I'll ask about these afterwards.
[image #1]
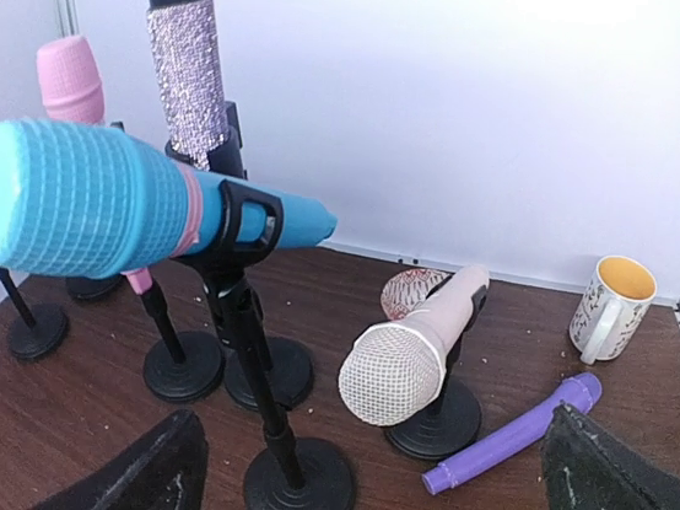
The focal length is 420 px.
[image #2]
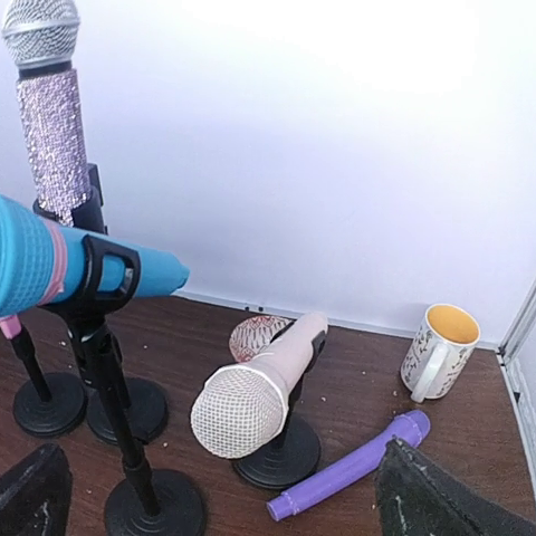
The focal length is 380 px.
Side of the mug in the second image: right.
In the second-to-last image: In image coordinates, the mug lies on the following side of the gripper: right.
